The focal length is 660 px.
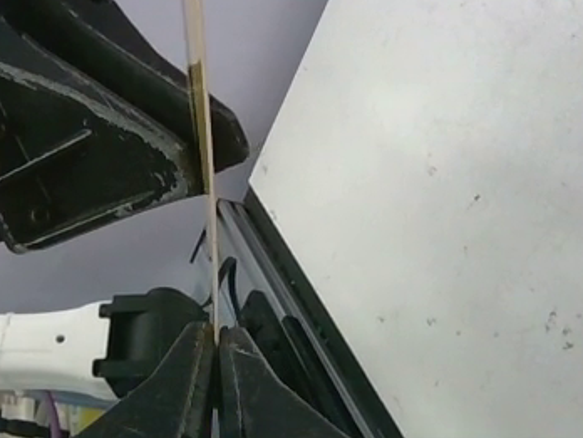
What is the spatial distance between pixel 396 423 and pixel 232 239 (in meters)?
0.356

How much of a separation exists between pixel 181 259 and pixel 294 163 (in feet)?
0.804

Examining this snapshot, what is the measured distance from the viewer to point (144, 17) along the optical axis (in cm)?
68.5

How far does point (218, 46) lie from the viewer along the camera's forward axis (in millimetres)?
723

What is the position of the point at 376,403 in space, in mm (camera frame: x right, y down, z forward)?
(56, 123, 441)

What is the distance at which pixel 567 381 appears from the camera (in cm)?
32.1

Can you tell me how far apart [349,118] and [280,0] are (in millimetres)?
216

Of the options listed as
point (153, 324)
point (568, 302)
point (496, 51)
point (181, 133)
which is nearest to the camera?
point (181, 133)

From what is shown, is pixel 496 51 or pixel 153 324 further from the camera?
pixel 153 324

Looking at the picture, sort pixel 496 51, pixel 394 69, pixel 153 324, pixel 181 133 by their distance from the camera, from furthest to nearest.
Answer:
pixel 394 69 → pixel 153 324 → pixel 496 51 → pixel 181 133

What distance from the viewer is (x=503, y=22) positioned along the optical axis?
435 millimetres

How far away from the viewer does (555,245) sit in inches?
13.78

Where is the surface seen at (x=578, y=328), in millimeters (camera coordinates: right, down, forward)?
(136, 52, 324)

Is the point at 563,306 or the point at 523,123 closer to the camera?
the point at 563,306

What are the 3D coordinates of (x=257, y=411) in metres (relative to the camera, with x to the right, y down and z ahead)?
(-0.005, 0.027, 0.091)

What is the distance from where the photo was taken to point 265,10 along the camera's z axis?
72.2 cm

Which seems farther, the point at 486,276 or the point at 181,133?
the point at 486,276

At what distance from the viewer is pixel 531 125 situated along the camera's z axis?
388mm

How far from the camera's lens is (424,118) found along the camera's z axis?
48.1 centimetres

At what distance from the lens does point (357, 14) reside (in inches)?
24.20

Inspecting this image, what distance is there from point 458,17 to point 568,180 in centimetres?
17.4

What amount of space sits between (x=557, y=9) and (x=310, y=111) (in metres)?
0.287

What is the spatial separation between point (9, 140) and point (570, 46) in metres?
0.310
